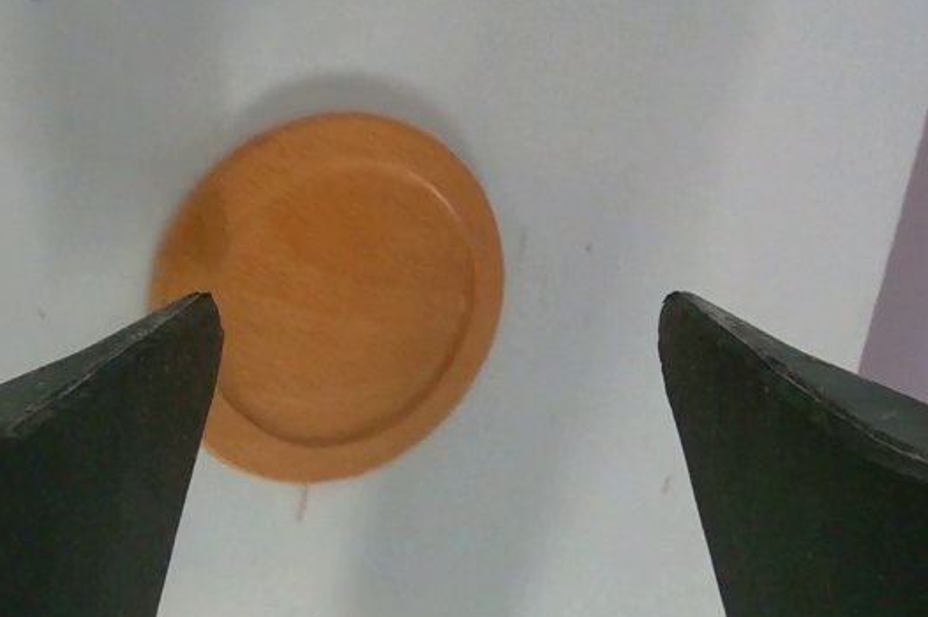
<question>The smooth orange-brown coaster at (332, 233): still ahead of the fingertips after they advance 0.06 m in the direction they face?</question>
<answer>no</answer>
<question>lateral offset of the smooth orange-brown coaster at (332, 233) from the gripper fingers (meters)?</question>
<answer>0.025 to the left</answer>
